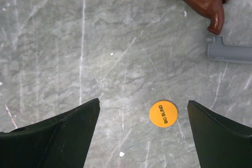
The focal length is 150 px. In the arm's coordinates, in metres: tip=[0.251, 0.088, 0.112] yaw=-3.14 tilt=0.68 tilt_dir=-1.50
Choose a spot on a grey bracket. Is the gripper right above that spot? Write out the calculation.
Grey bracket: pixel (242, 52)
Going straight down, the gripper lands at: (149, 82)
Offset right in the image ≈ 0.145 m
Offset up in the image ≈ 0.049 m
Image right, in the arm's axes = (cos(yaw), sin(yaw)) = (cos(-3.14), sin(-3.14)) = (-1.000, -0.002)
Image up, in the arm's axes = (-sin(yaw), cos(yaw)) = (0.002, -1.000)
Move = offset right * image right + offset up * image up = 0.145 * (-1.000, -0.002) + 0.049 * (0.002, -1.000) = (-0.145, -0.049) m
Goal = tip + move = (0.251, 0.088) + (-0.145, -0.049) = (0.106, 0.039) m
Distance to move = sqrt((-0.145)^2 + (-0.049)^2) = 0.153 m
Lined up (within 0.02 m)? 0.153 >= 0.02, so no
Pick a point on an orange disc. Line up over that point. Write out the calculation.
Orange disc: pixel (163, 113)
Going straight down, the gripper lands at: (149, 82)
Offset right in the image ≈ 0.024 m
Offset up in the image ≈ -0.053 m
Image right, in the arm's axes = (cos(yaw), sin(yaw)) = (cos(-3.14), sin(-3.14)) = (-1.000, -0.002)
Image up, in the arm's axes = (-sin(yaw), cos(yaw)) = (0.002, -1.000)
Move = offset right * image right + offset up * image up = 0.024 * (-1.000, -0.002) + (-0.053) * (0.002, -1.000) = (-0.024, 0.053) m
Goal = tip + move = (0.251, 0.088) + (-0.024, 0.053) = (0.227, 0.141) m
Distance to move = sqrt((-0.024)^2 + 0.053^2) = 0.058 m
Lined up before the move (within 0.02 m)? 0.058 >= 0.02, so no
